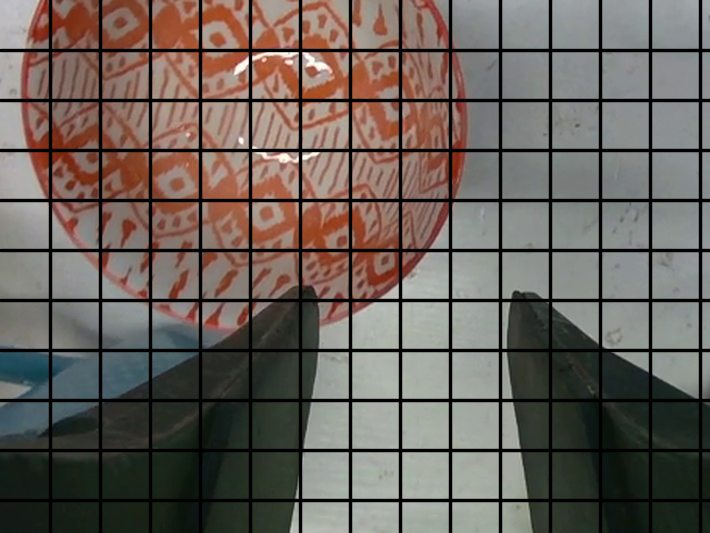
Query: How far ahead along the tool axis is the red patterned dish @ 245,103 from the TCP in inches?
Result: 3.5
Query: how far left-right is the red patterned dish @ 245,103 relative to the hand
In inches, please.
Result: 2.2 to the left
